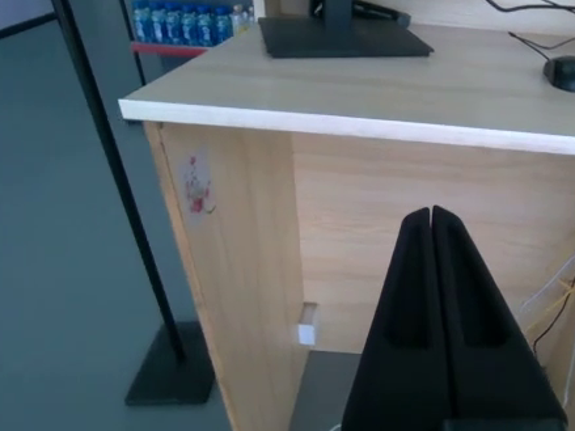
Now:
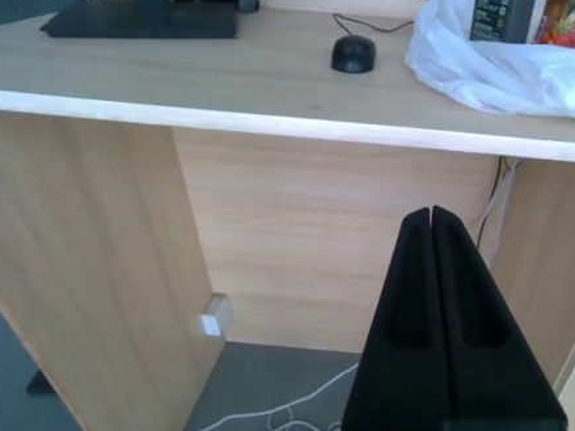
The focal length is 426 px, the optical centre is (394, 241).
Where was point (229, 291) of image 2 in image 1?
[321, 300]
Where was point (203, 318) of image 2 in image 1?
[300, 328]
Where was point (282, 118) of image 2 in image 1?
[572, 136]
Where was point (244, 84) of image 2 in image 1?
[497, 101]
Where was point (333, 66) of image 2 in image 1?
[555, 84]
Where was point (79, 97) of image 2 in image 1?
[371, 113]
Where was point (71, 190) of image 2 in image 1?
[243, 202]
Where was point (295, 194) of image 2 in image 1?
[408, 204]
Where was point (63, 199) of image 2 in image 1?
[239, 212]
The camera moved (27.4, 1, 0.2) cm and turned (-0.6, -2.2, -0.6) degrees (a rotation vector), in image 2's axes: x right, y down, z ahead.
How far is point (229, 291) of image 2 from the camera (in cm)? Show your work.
Same point in image 1: (321, 300)
Lens distortion: small
Corrected for the turn = (321, 300) rotated by (0.6, 2.2, 0.6) degrees = (337, 294)
Disparity in x = 337 - 229 = 108 px
Pixels from centre = 337 - 394 = -57 px
Depth = (focal length * move right - pixels from centre * move ahead) / disparity = (426 * 27.4 - (-57) * 0.2) / 108 = (11672.4 - (-11.4)) / 108 = 11683.8 / 108 = 108.2 cm
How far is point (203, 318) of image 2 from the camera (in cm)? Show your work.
Same point in image 1: (300, 328)
Lens distortion: small
Corrected for the turn = (300, 328) rotated by (0.6, 2.2, 0.6) degrees = (316, 322)
Disparity in x = 316 - 203 = 113 px
Pixels from centre = 316 - 394 = -78 px
Depth = (focal length * move right - pixels from centre * move ahead) / disparity = (426 * 27.4 - (-78) * 0.2) / 113 = (11672.4 - (-15.6)) / 113 = 11688 / 113 = 103.4 cm
